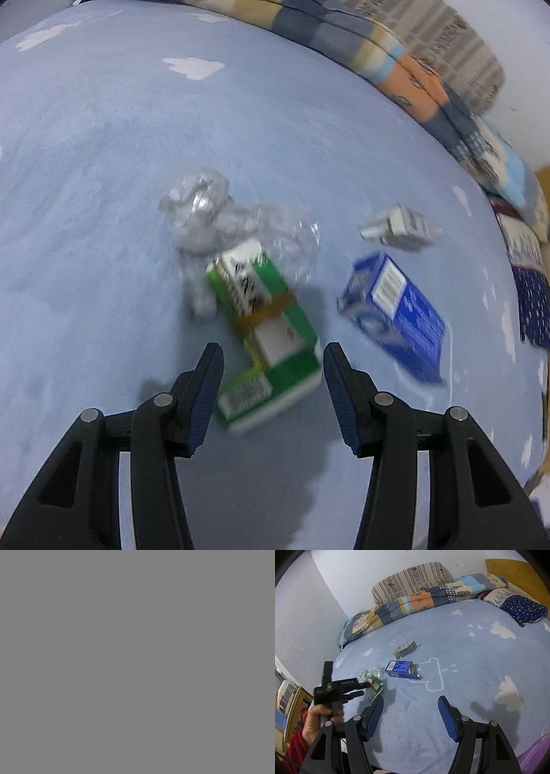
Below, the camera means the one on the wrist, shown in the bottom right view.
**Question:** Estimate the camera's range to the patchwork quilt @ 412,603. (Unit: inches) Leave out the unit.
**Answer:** 27.9

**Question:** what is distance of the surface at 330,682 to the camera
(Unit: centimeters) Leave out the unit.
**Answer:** 19.0

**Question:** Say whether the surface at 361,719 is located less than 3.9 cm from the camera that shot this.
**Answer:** No

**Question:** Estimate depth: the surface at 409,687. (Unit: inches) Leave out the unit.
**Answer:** 12.2

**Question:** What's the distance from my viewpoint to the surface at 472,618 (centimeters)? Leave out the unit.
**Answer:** 42.6

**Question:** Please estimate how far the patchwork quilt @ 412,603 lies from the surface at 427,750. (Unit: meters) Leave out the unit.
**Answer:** 0.863

